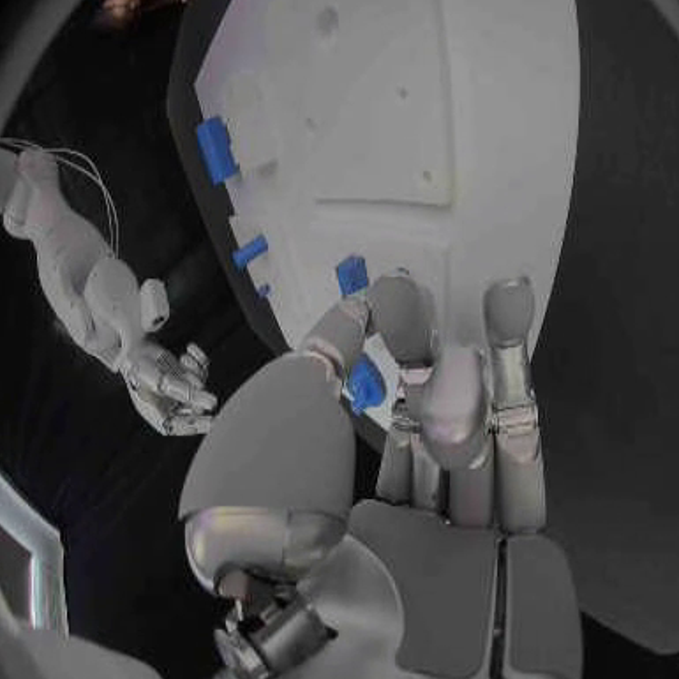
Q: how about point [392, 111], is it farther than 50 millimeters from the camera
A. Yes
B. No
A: A.
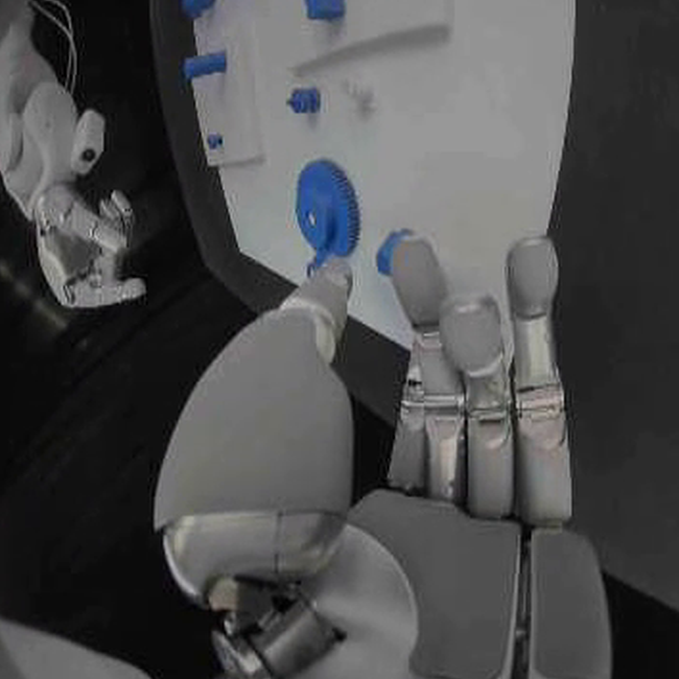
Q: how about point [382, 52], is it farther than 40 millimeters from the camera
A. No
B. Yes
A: B.
